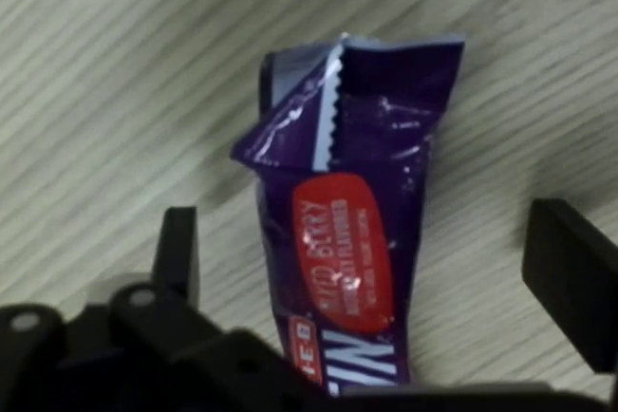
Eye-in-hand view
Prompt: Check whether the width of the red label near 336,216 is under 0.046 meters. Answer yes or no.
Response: Yes.

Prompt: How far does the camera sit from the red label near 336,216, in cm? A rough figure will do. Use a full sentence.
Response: From the viewpoint of this photo, the red label near 336,216 is 15 centimeters away.

